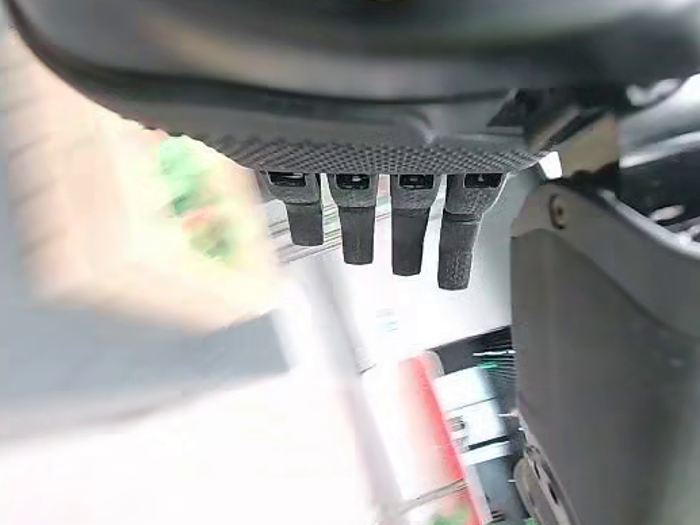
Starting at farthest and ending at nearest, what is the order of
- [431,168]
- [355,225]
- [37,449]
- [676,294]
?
[37,449] → [355,225] → [431,168] → [676,294]

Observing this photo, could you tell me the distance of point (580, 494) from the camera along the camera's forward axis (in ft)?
0.230

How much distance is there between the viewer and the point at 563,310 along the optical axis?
64mm

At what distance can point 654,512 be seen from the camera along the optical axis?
0.057 m

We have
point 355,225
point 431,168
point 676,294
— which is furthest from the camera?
point 355,225

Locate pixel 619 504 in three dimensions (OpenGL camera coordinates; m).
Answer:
(0.044, -0.040, -0.062)

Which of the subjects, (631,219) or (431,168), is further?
(431,168)

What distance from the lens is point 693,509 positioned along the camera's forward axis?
5.6cm

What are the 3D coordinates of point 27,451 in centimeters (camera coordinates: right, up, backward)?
(-30.7, -18.1, -39.5)

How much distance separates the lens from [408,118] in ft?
0.196

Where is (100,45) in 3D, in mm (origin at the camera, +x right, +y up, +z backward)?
(-29, 25, -52)

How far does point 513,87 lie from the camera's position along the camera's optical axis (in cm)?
5.2

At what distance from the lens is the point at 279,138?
0.228 ft

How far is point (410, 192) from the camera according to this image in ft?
0.418

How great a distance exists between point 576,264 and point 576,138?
0.060 feet

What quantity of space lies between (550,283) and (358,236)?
104mm

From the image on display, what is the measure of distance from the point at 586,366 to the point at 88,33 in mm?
80

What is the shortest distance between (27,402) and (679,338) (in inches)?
20.49

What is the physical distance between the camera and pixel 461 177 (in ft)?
0.402

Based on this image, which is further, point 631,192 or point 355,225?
point 355,225

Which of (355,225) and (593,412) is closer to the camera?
(593,412)

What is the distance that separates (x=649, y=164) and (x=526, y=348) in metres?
0.041
